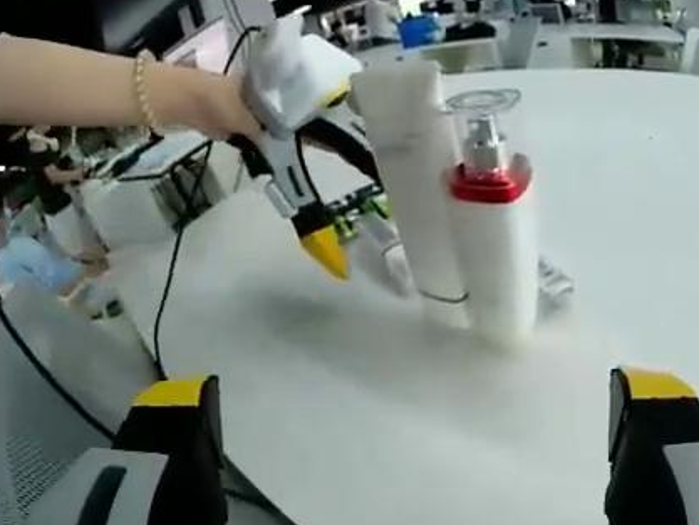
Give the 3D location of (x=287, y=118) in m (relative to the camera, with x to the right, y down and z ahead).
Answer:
(-0.048, -0.102, 0.240)

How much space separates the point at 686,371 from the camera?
143mm

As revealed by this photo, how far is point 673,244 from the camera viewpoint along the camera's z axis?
222 millimetres

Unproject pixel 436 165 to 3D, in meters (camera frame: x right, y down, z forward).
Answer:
(0.046, -0.052, 0.182)

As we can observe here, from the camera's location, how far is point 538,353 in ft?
0.699

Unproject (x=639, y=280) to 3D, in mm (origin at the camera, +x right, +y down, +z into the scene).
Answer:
(228, 22, 215)

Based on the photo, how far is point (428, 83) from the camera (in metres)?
0.157

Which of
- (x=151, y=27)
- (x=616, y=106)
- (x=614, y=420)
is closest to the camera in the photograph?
(x=614, y=420)

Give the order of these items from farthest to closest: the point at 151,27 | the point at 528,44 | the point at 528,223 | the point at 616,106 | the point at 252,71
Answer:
the point at 528,44, the point at 151,27, the point at 616,106, the point at 252,71, the point at 528,223

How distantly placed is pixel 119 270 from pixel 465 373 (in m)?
0.678

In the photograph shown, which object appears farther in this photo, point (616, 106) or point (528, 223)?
point (616, 106)

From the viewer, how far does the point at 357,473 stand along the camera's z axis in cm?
19.5

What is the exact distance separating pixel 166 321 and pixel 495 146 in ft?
1.382

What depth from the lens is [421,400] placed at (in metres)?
0.223

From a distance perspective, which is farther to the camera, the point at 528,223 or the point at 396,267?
the point at 396,267

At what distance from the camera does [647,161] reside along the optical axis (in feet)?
1.064

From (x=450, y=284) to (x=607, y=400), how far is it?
0.132 m

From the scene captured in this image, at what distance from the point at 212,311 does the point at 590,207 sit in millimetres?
436

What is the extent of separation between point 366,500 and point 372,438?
4.4 cm

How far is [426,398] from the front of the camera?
22.2cm

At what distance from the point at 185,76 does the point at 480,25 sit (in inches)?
103.00

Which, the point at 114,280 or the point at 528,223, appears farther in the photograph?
the point at 114,280

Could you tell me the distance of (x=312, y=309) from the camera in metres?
0.338
